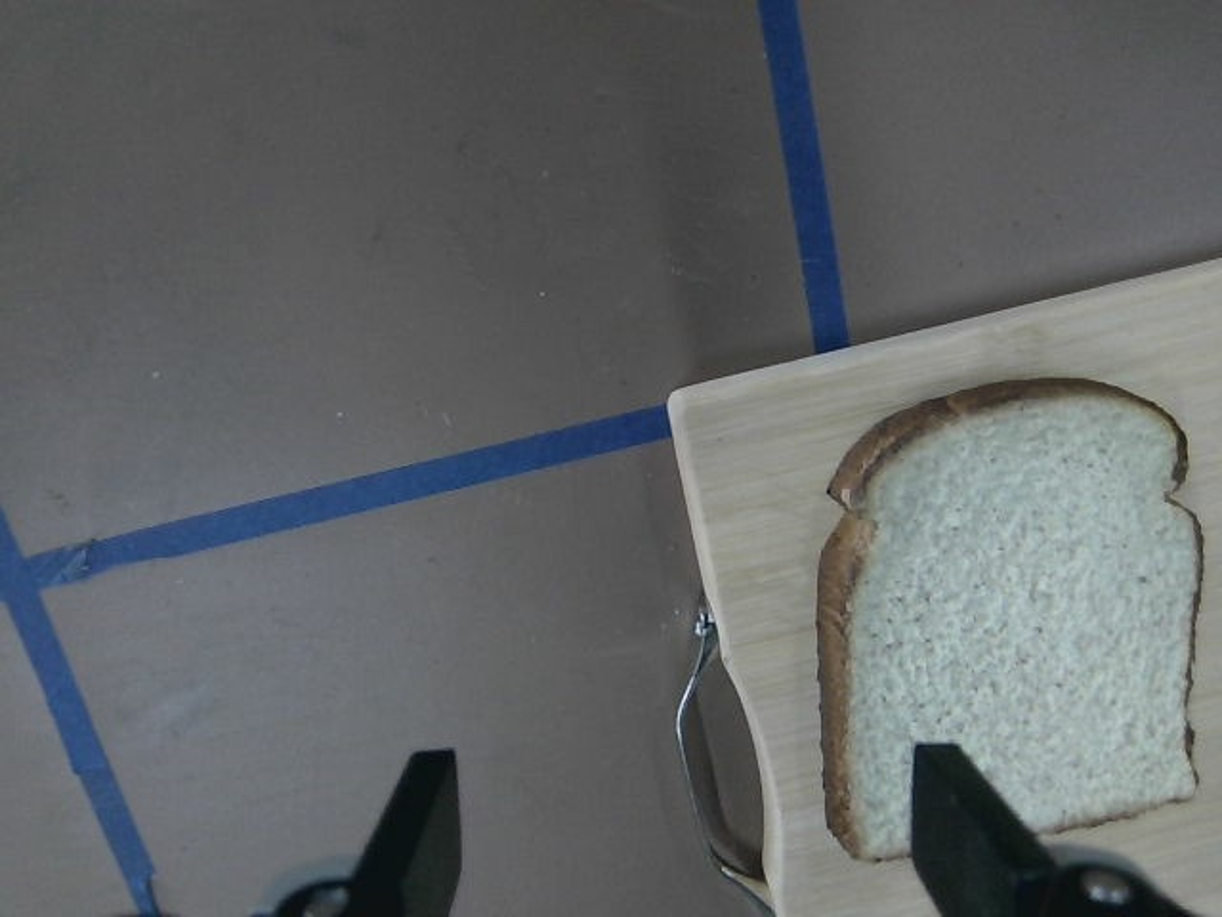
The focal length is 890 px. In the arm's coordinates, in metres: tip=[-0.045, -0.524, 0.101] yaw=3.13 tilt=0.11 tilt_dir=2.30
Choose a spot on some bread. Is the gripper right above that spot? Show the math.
Bread: at (1012, 558)
Where the gripper would land: (629, 589)
Gap right in the picture ~ 0.101 m
Gap up in the picture ~ 0.013 m
Picture right, in the arm's axes = (cos(yaw), sin(yaw)) = (cos(3.13), sin(3.13)) = (-1.000, 0.012)
Picture up, in the arm's axes = (-sin(yaw), cos(yaw)) = (-0.012, -1.000)
Move = gap right * picture right + gap up * picture up = 0.101 * (-1.000, 0.012) + 0.013 * (-0.012, -1.000) = (-0.101, -0.012) m
Target = tip + move = (-0.045, -0.524) + (-0.101, -0.012) = (-0.146, -0.536) m
Length of the move = sqrt((-0.101)**2 + (-0.012)**2) = 0.102 m
Lined up (within 0.02 m)? 0.102 >= 0.02, so no
